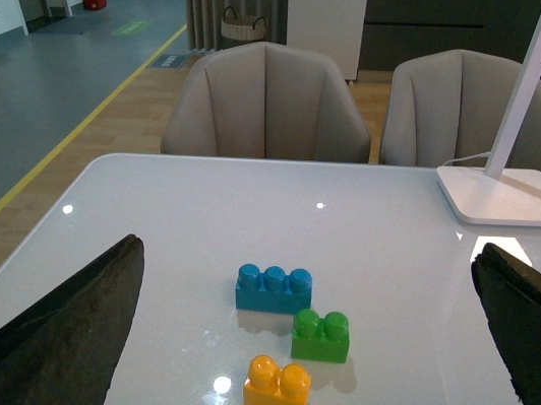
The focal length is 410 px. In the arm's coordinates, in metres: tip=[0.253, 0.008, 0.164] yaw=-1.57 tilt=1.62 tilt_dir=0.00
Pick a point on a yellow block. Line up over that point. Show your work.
Yellow block: at (279, 384)
Spot straight below the gripper: below the picture
Offset right in the picture ≈ 0.007 m
Offset up in the picture ≈ 0.167 m
Picture right, in the arm's axes = (cos(yaw), sin(yaw)) = (cos(-1.57), sin(-1.57)) = (0.001, -1.000)
Picture up, in the arm's axes = (-sin(yaw), cos(yaw)) = (1.000, 0.001)
Move = offset right × picture right + offset up × picture up = 0.007 × (0.001, -1.000) + 0.167 × (1.000, 0.001) = (0.167, -0.007) m
New position = tip + move = (0.253, 0.008) + (0.167, -0.007) = (0.420, 0.001) m
Length of the move = √(0.167² + (-0.007)²) = 0.167 m
Lined up to begin with (within 0.02 m)? 0.167 ≥ 0.02, so no
